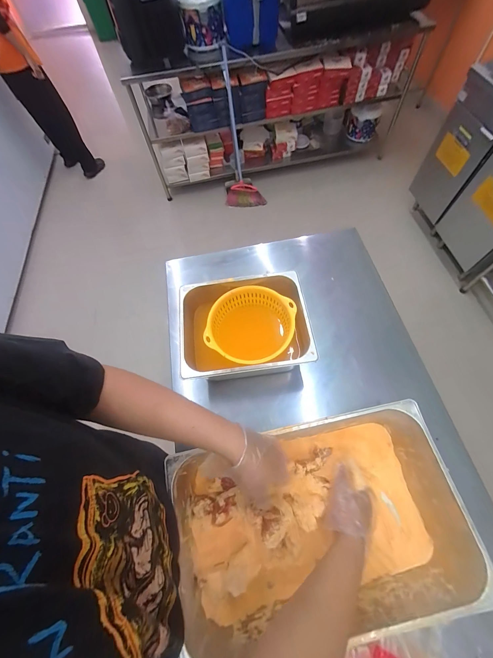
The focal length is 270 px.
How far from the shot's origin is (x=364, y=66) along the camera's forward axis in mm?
1788

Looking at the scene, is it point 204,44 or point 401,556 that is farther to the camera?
point 204,44

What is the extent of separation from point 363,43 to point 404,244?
1369 mm

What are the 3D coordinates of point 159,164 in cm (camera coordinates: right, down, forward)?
(-70.0, -133.1, 215.4)

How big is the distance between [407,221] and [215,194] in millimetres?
1602

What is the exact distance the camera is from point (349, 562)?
409 millimetres

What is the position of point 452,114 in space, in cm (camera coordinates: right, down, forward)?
(119.6, -124.8, 154.9)

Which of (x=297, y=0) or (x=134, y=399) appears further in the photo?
(x=297, y=0)

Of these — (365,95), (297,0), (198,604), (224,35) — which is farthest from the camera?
(365,95)

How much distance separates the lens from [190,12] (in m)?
1.52

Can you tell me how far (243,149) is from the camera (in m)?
2.34

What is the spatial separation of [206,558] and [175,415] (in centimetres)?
36.0

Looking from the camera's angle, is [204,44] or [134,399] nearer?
[134,399]

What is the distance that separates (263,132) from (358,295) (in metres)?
2.06

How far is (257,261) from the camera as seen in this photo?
0.93m

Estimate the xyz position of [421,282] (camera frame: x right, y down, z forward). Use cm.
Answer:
(141.3, -37.5, 214.8)

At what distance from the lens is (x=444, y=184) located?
68.41 inches

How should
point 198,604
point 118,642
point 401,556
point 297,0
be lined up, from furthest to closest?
point 297,0
point 401,556
point 198,604
point 118,642

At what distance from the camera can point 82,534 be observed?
232 mm

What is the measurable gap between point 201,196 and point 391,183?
1556mm

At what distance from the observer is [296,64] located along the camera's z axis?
5.634 feet

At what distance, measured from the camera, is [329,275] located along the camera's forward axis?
0.88m

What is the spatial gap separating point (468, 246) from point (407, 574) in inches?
72.68
